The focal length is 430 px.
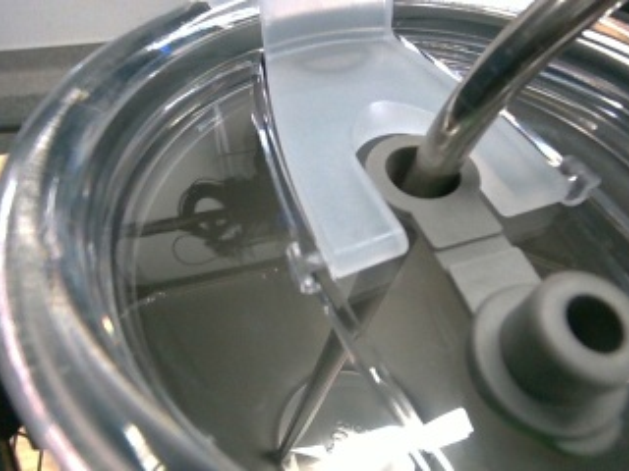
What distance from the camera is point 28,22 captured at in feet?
4.439

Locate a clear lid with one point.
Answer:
[230,324]

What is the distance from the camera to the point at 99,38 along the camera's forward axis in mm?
1412

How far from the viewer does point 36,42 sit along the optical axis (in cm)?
140.0

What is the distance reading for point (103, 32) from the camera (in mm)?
1400
